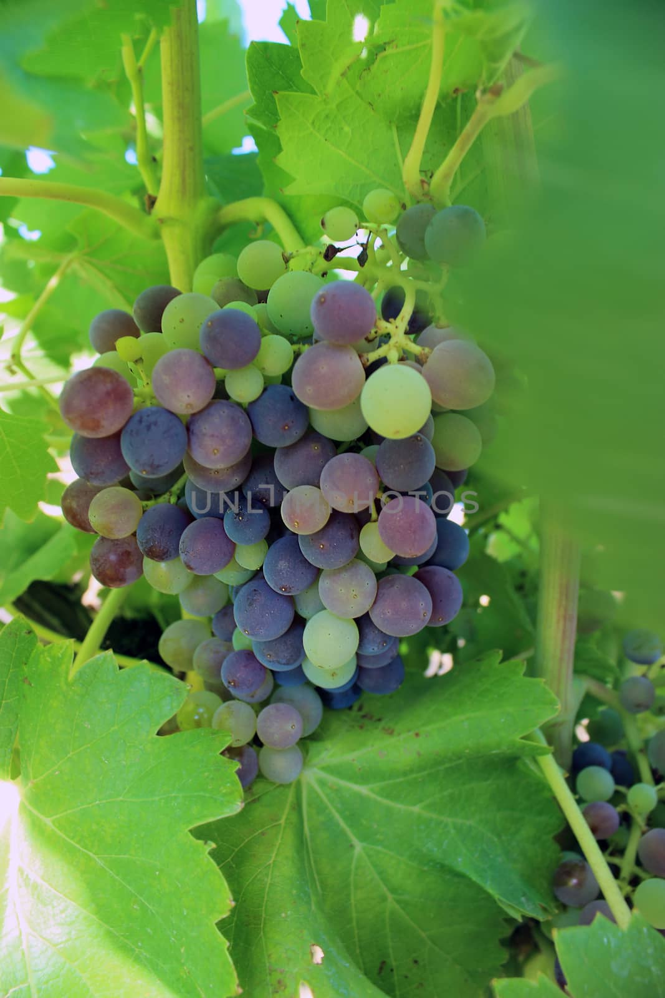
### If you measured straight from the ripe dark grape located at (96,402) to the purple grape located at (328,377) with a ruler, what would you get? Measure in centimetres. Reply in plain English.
Roughly 4.8 centimeters.

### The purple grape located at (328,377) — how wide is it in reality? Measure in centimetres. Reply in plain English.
Probably around 1.5 centimeters.

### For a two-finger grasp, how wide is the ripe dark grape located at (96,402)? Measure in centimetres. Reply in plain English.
1.5 centimeters

